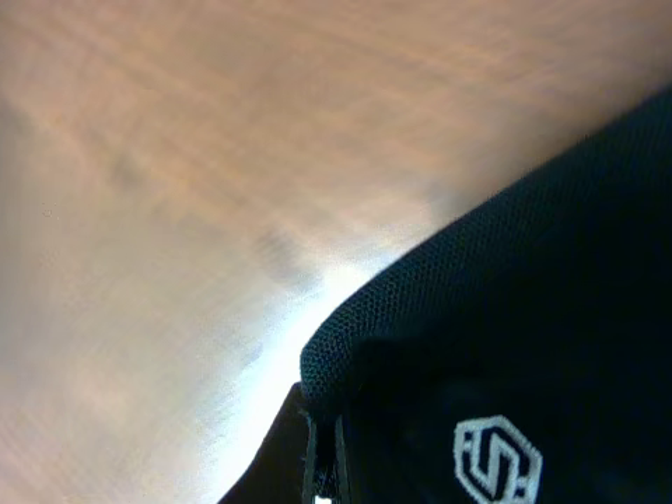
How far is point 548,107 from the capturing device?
12.1 centimetres

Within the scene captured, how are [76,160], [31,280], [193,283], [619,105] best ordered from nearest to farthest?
1. [619,105]
2. [193,283]
3. [76,160]
4. [31,280]

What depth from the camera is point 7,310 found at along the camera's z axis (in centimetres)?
23.3

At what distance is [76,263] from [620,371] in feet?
0.703

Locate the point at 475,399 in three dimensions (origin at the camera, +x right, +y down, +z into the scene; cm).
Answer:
(3.9, 4.2, 12.9)

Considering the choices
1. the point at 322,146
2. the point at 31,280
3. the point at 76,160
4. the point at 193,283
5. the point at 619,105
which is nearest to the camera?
the point at 619,105

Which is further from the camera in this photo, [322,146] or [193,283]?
[193,283]

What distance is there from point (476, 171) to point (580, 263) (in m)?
0.037

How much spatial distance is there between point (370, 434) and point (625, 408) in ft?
0.273

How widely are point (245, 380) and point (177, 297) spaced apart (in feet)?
0.144

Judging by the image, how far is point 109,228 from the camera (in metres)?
0.195

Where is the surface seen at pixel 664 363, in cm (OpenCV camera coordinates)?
(8.0, 2.7, 11.2)

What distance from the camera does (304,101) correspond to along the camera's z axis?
0.495 ft

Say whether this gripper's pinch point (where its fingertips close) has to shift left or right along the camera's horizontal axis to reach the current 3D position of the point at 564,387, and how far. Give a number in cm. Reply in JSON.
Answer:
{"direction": "right", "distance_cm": 6.3}

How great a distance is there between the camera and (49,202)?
0.693 ft

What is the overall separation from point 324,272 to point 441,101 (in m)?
0.065

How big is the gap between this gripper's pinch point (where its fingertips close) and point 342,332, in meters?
0.018

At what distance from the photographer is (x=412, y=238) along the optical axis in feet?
0.458

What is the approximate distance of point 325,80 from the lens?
0.147 metres

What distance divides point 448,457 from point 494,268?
0.057 meters

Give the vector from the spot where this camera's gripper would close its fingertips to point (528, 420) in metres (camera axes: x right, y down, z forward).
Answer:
(0.055, 0.012, 0.030)

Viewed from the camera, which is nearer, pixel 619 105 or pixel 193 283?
pixel 619 105

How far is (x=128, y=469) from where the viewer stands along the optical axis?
20.4cm

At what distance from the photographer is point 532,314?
0.399 ft

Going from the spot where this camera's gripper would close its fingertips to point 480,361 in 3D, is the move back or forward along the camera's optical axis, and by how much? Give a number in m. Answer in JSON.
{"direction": "forward", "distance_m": 0.032}

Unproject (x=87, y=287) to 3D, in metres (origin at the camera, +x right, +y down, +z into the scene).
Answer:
(-0.114, 0.016, 0.205)

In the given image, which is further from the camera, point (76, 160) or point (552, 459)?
point (76, 160)
